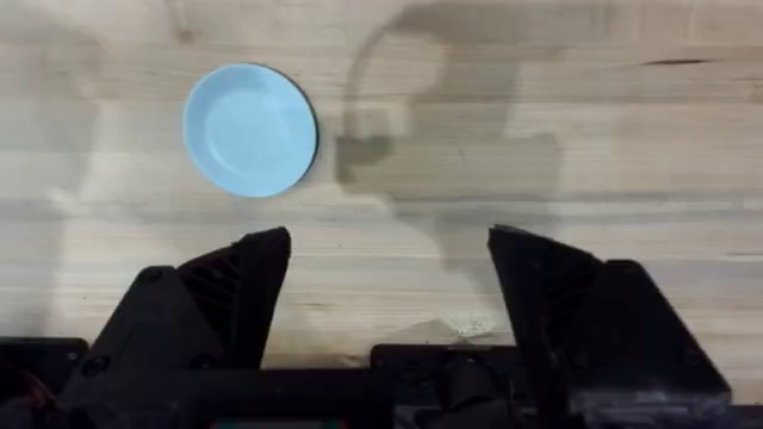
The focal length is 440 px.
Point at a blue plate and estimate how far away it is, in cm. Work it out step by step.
Position in the image: (249, 129)
Opposite edges: (183, 130), (317, 130)
Size in the image = 317 - 183 = 134 px
Real size ~ 11.7 cm
Depth = focal length * real size / size in the image = 440 * 11.7 / 134 = 38.4 cm
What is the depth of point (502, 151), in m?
0.384
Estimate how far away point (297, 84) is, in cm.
37.0
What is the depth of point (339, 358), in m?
0.454
